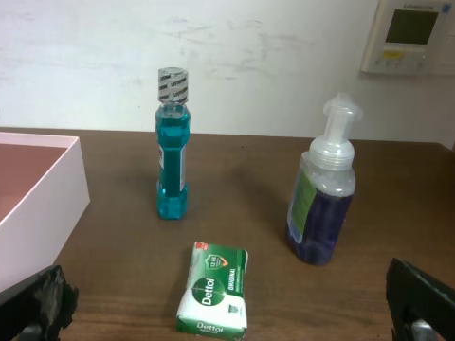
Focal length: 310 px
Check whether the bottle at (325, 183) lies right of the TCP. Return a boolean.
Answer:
true
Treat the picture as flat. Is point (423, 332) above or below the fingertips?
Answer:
below
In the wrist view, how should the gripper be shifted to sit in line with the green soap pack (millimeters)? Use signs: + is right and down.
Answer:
[-3, 133]
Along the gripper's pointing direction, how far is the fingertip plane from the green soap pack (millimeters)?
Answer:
101
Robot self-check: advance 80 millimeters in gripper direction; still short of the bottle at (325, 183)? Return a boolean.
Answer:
true
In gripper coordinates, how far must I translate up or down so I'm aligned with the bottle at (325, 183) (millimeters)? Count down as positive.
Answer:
64
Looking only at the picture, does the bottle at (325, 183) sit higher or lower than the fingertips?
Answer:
higher
